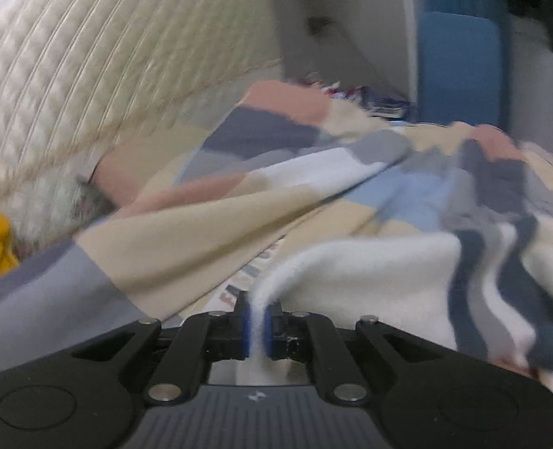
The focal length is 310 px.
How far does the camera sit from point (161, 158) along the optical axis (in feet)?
1.832

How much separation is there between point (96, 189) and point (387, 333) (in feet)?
2.129

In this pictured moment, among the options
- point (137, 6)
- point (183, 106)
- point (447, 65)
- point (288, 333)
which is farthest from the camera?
point (447, 65)

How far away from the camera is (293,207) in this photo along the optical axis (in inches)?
14.39

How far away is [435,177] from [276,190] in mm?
283

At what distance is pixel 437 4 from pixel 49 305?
7.760ft

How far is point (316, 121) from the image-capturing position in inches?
24.43

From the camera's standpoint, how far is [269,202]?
13.55 inches

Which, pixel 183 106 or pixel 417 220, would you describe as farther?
pixel 183 106

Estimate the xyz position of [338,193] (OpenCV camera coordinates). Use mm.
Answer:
(84, -42, 420)

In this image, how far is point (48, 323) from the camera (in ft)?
0.639

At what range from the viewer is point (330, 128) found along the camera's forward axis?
24.12 inches

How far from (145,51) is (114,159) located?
288mm

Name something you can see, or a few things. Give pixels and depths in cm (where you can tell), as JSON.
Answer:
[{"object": "patchwork bed cover", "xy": [183, 248], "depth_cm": 28.1}, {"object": "cream striped sweater", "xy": [385, 273]}]

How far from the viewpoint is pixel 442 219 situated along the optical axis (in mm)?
404

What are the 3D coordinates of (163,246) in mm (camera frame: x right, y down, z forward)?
(-100, 20, 269)

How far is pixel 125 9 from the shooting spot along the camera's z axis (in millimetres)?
537

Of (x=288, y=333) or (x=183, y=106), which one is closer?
(x=288, y=333)
